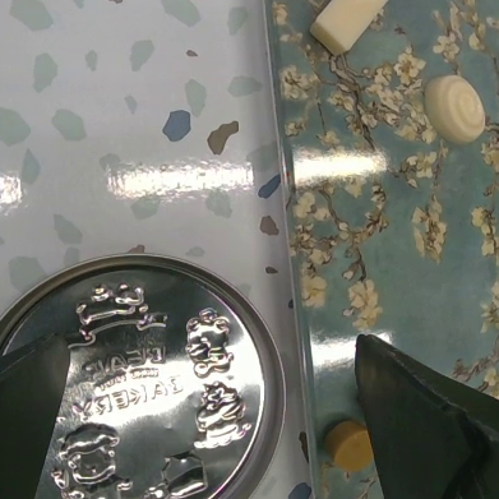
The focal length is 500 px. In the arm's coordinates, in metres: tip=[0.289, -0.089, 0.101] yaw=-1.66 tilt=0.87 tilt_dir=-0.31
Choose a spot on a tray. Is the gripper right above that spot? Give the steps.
Tray: at (414, 225)
Where the gripper would land: (169, 314)
Gap right in the image ≈ 0.128 m
Gap up in the image ≈ 0.045 m
Image right, in the arm's axes = (cos(yaw), sin(yaw)) = (cos(-1.66), sin(-1.66)) = (-0.089, -0.996)
Image up, in the arm's axes = (-sin(yaw), cos(yaw)) = (0.996, -0.089)
Move = gap right · image right + gap up · image up = 0.128 · (-0.089, -0.996) + 0.045 · (0.996, -0.089) = (0.033, -0.131) m
New position = tip + move = (0.289, -0.089) + (0.033, -0.131) = (0.322, -0.220) m
Distance to move = √(0.033² + (-0.131)²) = 0.135 m
Lined up (within 0.02 m)? 0.135 ≥ 0.02, so no
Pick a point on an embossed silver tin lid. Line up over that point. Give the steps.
Embossed silver tin lid: at (172, 411)
Where the gripper would land: (169, 314)
Gap right in the image ≈ 0.002 m
Gap up in the image ≈ -0.046 m
Image right, in the arm's axes = (cos(yaw), sin(yaw)) = (cos(-1.66), sin(-1.66)) = (-0.089, -0.996)
Image up, in the arm's axes = (-sin(yaw), cos(yaw)) = (0.996, -0.089)
Move = gap right · image right + gap up · image up = 0.002 · (-0.089, -0.996) + (-0.046) · (0.996, -0.089) = (-0.046, 0.002) m
New position = tip + move = (0.289, -0.089) + (-0.046, 0.002) = (0.243, -0.087) m
Distance to move = √((-0.046)² + 0.002²) = 0.046 m
Already lined up (within 0.02 m)? 0.046 ≥ 0.02, so no
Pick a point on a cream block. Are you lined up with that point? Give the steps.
Cream block: at (357, 3)
Where the gripper would land: (169, 314)
Gap right in the image ≈ 0.084 m
Gap up in the image ≈ 0.147 m
Image right, in the arm's axes = (cos(yaw), sin(yaw)) = (cos(-1.66), sin(-1.66)) = (-0.089, -0.996)
Image up, in the arm's axes = (-sin(yaw), cos(yaw)) = (0.996, -0.089)
Move = gap right · image right + gap up · image up = 0.084 · (-0.089, -0.996) + 0.147 · (0.996, -0.089) = (0.139, -0.097) m
New position = tip + move = (0.289, -0.089) + (0.139, -0.097) = (0.428, -0.186) m
Distance to move = √(0.139² + (-0.097)²) = 0.169 m
Lined up (within 0.02 m)? 0.169 ≥ 0.02, so no
